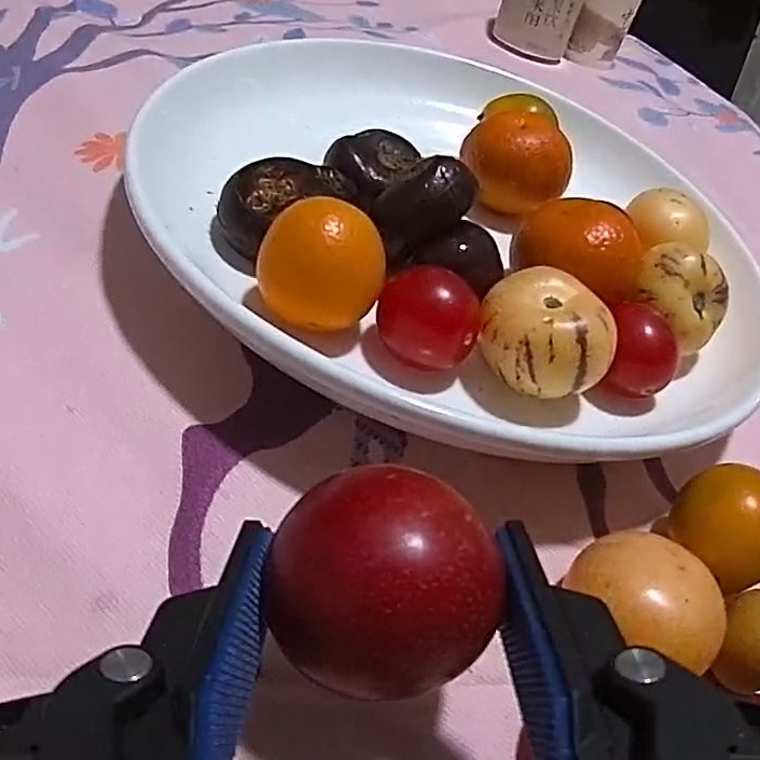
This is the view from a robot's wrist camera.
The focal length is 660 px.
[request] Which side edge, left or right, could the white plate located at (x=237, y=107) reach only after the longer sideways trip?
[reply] Right.
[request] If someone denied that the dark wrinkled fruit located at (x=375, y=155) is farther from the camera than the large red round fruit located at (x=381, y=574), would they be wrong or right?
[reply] Wrong.
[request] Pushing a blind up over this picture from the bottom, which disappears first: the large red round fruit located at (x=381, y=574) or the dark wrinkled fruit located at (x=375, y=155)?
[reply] The large red round fruit.
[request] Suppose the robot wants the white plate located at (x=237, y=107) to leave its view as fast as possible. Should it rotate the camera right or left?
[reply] Right.
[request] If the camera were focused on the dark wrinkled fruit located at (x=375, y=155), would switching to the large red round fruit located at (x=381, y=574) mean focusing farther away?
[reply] No.
